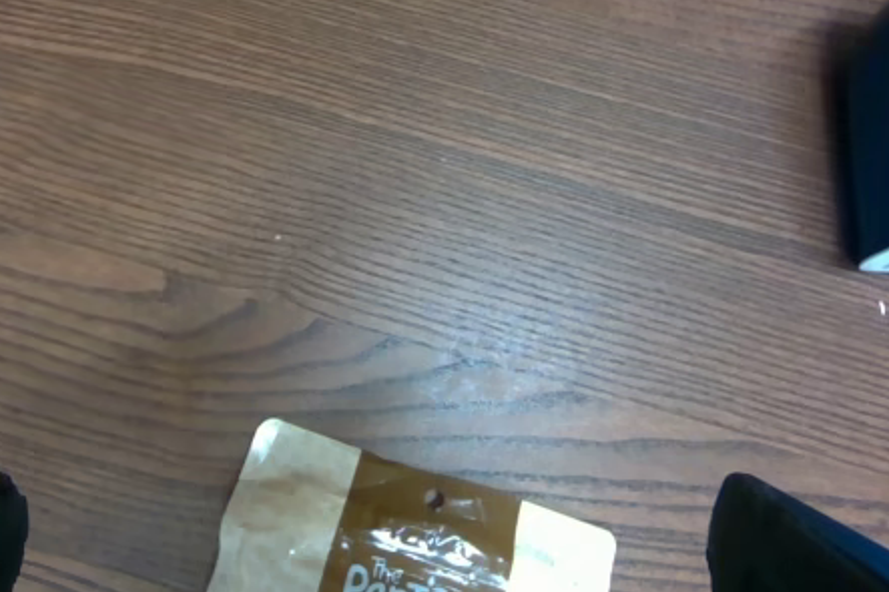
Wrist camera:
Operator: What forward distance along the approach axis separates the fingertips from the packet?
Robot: ~0.107 metres
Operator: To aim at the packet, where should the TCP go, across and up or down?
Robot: 0.010 metres to the right, 0.130 metres down
